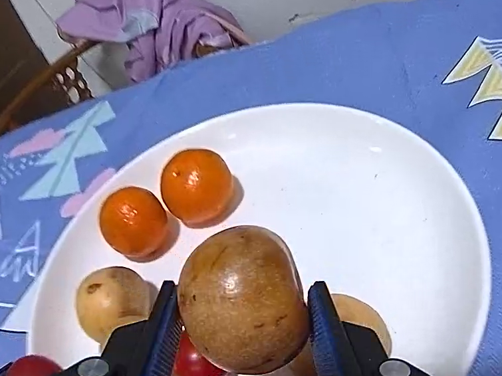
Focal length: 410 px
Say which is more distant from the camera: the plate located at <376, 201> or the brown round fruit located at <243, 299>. The plate.
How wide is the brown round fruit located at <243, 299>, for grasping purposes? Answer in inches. 1.4 inches.
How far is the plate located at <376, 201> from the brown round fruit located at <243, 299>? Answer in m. 0.154 meters.
